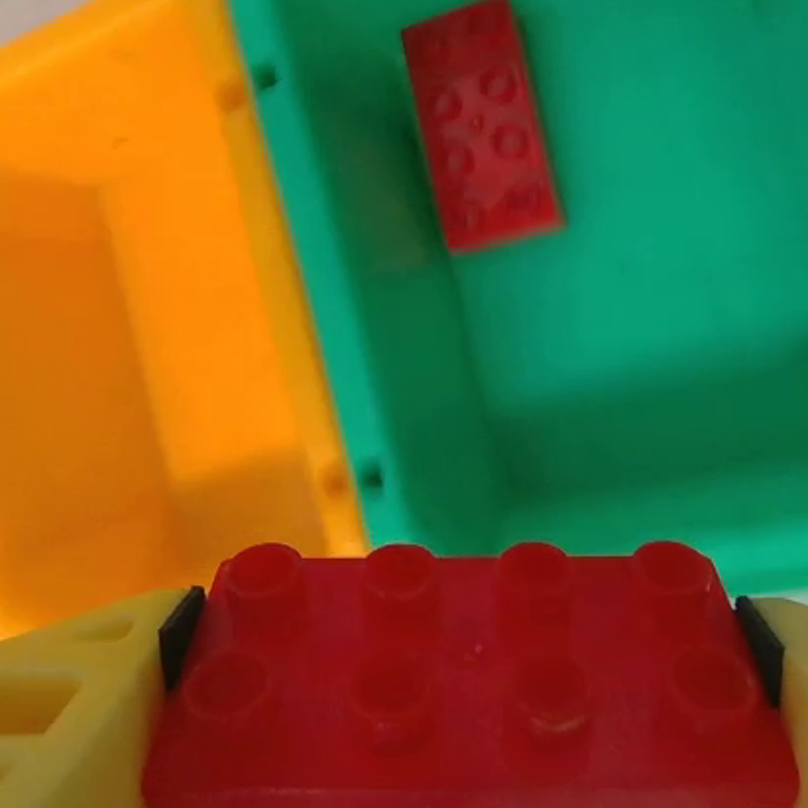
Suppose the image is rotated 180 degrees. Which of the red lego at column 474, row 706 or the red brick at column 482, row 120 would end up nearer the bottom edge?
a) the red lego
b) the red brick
b
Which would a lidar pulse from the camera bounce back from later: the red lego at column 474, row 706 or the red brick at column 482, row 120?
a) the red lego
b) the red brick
b
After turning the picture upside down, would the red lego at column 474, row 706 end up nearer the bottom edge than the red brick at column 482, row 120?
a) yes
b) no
b
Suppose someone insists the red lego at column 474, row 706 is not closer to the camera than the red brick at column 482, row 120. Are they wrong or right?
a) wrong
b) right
a
